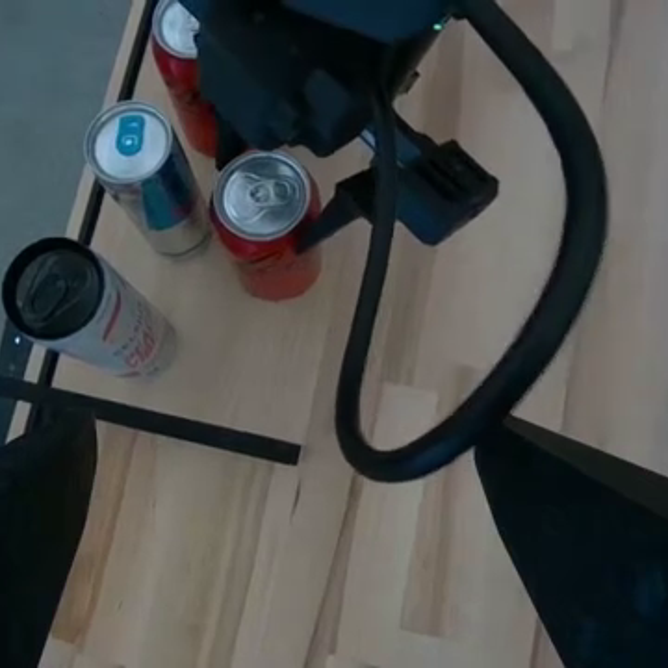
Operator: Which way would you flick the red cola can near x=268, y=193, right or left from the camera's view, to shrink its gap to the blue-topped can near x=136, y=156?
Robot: Left.
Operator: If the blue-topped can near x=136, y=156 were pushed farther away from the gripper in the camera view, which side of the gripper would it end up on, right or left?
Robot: Left.
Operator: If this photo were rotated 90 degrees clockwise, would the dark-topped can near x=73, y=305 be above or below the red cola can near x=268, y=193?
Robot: Above.
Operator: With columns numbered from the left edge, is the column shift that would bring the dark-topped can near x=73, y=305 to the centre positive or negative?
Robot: Positive.
